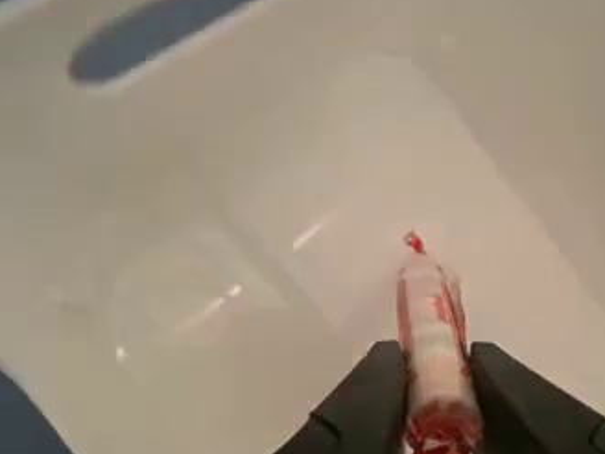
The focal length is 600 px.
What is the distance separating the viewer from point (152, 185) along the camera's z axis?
0.171m

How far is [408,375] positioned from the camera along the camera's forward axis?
3.79 inches

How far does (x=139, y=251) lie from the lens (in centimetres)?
17.2

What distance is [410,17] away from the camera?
0.169 m

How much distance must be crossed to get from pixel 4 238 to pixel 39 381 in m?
0.038

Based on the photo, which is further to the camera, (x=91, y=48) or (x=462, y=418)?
(x=91, y=48)

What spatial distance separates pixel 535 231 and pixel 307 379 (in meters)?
0.082

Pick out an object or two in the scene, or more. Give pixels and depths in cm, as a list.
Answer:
- white container [161,205]: 17.4 cm
- pink-white stick [434,327]: 10.7 cm

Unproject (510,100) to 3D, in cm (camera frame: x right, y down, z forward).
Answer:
(5.7, -3.4, 15.9)

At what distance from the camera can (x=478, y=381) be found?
0.299ft

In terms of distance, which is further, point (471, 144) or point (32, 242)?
point (471, 144)

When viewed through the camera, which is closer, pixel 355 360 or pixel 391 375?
pixel 391 375

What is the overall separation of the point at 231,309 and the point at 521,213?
91 millimetres

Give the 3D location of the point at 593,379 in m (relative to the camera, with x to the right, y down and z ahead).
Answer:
(0.089, 0.046, 0.170)

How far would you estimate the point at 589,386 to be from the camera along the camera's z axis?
0.169m

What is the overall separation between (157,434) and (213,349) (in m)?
0.026

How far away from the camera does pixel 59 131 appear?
0.468ft

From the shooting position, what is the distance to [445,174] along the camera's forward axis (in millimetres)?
180
